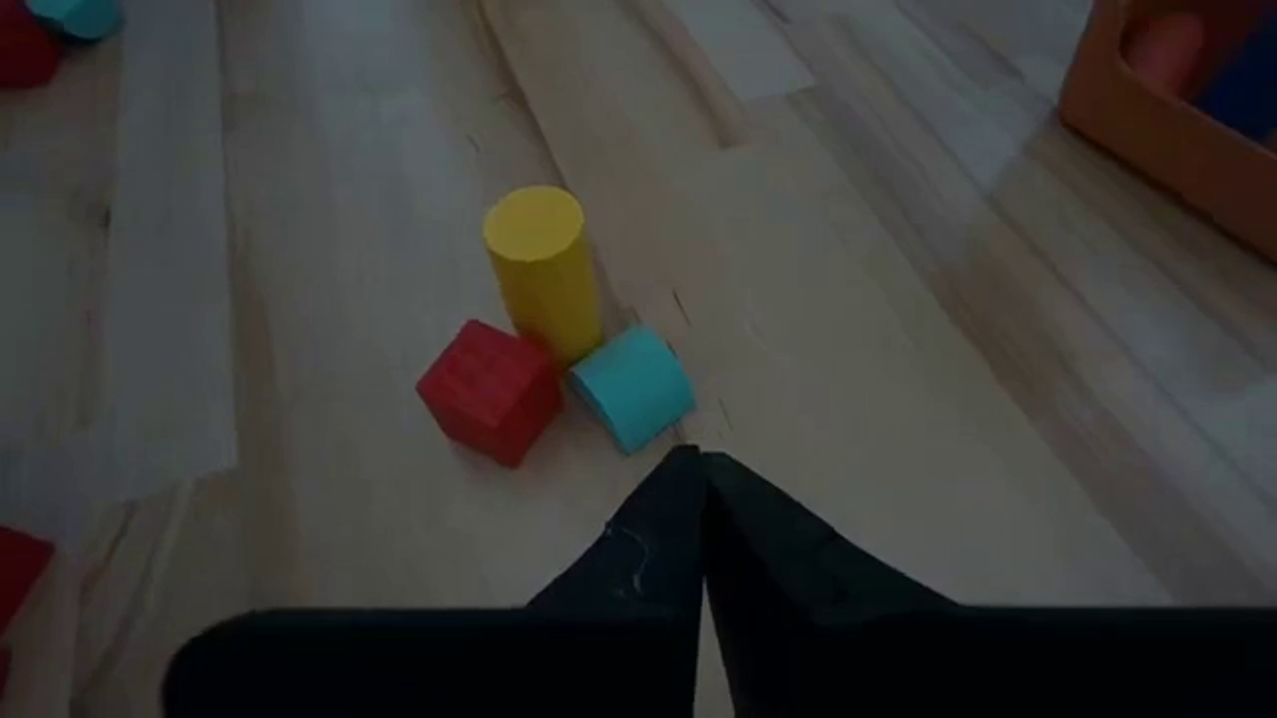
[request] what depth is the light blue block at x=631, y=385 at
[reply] Approximately 20.7 cm
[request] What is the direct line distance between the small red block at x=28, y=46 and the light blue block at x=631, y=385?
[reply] Approximately 36.0 cm
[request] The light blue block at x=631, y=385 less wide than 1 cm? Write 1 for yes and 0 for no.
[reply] 0
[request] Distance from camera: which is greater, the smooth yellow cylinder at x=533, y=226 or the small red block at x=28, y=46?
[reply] The small red block
